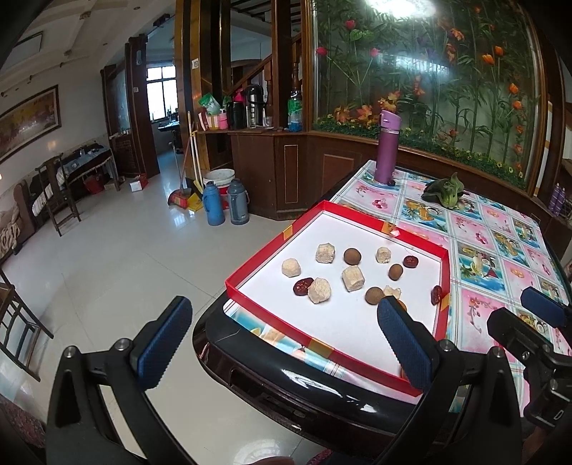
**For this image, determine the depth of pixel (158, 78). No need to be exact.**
358 cm

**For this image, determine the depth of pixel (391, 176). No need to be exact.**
59 cm

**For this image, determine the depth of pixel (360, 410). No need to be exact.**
15 cm

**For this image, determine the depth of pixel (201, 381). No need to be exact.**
79 cm

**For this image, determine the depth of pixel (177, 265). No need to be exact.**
140 cm

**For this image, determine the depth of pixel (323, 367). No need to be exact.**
20 cm

